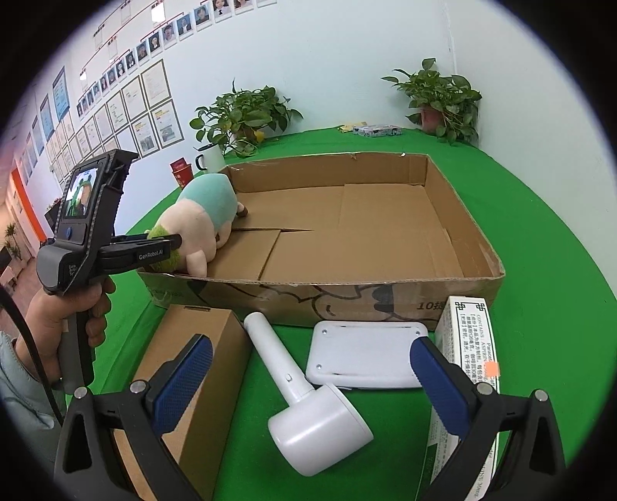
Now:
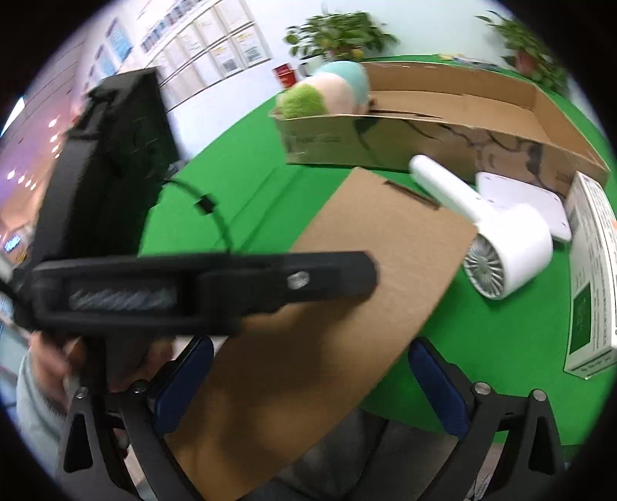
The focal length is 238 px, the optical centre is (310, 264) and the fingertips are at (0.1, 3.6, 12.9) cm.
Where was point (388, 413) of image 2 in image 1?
out of view
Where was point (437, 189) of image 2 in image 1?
[261, 357]
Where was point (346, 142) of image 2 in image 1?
[188, 297]
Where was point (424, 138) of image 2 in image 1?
[252, 298]
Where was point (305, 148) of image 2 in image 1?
[160, 297]
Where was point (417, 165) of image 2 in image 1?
[248, 327]
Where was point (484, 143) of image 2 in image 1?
[316, 297]
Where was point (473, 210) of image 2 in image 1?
[285, 393]
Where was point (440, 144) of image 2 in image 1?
[269, 302]
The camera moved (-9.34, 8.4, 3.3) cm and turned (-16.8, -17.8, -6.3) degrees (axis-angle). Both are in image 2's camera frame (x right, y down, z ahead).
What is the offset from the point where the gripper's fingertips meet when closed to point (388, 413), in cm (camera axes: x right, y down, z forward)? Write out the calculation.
In image 1: out of view, so can't triangulate
Depth by eye ~ 12.2 cm
Right of the camera ~ 4.9 cm
Down from the camera ~ 9.4 cm
Offset = (right, down, depth) - fingertips = (4.9, 9.4, 12.2) - (0.1, 3.6, 12.9) = (4.8, 5.8, -0.7) cm
If I closed now, would that point be between the fingertips? no
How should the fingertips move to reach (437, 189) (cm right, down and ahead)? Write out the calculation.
In image 1: (261, 357)
Lens distortion: too large to triangulate
Depth by eye ~ 17.4 cm
Right of the camera ~ 10.9 cm
Down from the camera ~ -6.5 cm
Offset = (right, down, depth) - fingertips = (10.9, -6.5, 17.4) - (0.1, 3.6, 12.9) = (10.8, -10.1, 4.5) cm
If I closed now, would that point be between the fingertips? no
